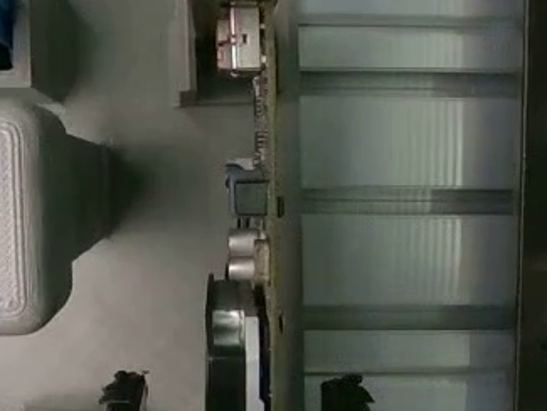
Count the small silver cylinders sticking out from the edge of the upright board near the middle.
Two
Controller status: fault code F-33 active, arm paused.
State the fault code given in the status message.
F-33
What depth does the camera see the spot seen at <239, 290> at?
15.1 centimeters
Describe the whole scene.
What looks like a circuit board is seen nearly edge-on, with electronic parts sticking out from its left side. To its right is a pale panel crossed by darker horizontal bars, and to its left is a grey surface with a rounded, light grey object at the edge of the view. Small ragged black shapes poke in at the bottom.
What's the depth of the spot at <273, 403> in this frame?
14.8 centimeters
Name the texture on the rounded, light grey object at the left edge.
Fine ridged lines
